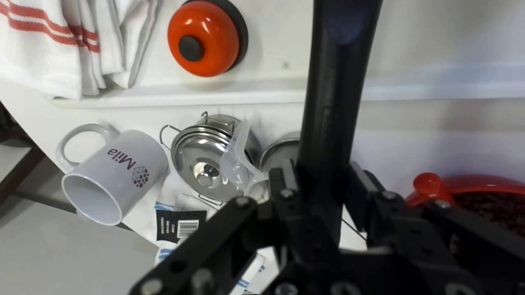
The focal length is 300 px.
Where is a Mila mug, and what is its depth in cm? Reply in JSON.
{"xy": [127, 168], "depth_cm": 34.4}
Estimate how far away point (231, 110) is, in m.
0.325
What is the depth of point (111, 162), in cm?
33.8
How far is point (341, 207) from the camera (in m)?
0.163
